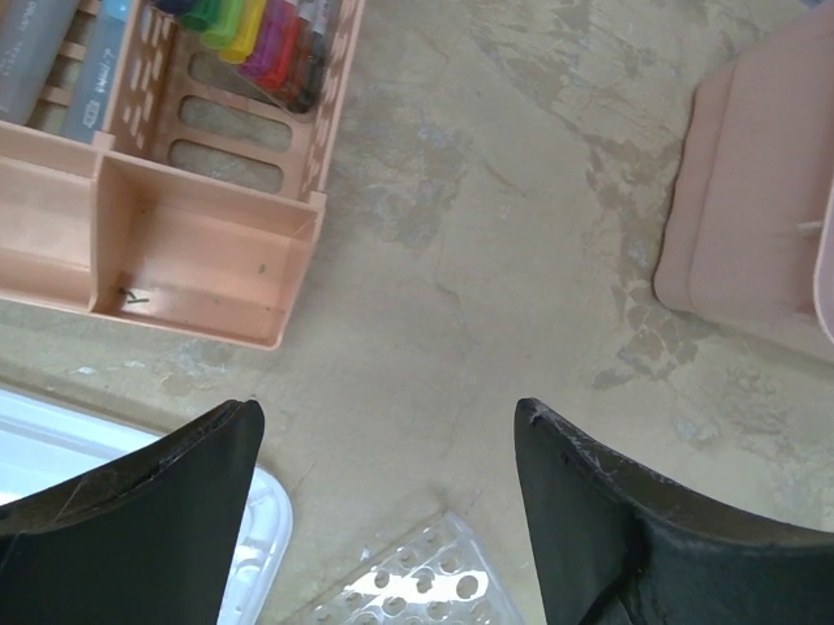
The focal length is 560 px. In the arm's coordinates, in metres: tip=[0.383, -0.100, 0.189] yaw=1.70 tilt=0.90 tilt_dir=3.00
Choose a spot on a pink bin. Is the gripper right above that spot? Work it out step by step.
Pink bin: at (794, 129)
Going straight down, the gripper lands at: (297, 370)
Error right in the picture ≈ 0.243 m
Error up in the picture ≈ 0.129 m
Picture right, in the arm's axes = (cos(yaw), sin(yaw)) = (cos(1.70), sin(1.70)) = (-0.129, 0.992)
Picture up, in the arm's axes = (-sin(yaw), cos(yaw)) = (-0.992, -0.129)
Move = error right × picture right + error up × picture up = 0.243 × (-0.129, 0.992) + 0.129 × (-0.992, -0.129) = (-0.159, 0.224) m
Target = tip + move = (0.383, -0.100) + (-0.159, 0.224) = (0.224, 0.124) m
Distance to move = √((-0.159)² + 0.224²) = 0.275 m
Lined up (within 0.02 m)? 0.275 ≥ 0.02, so no
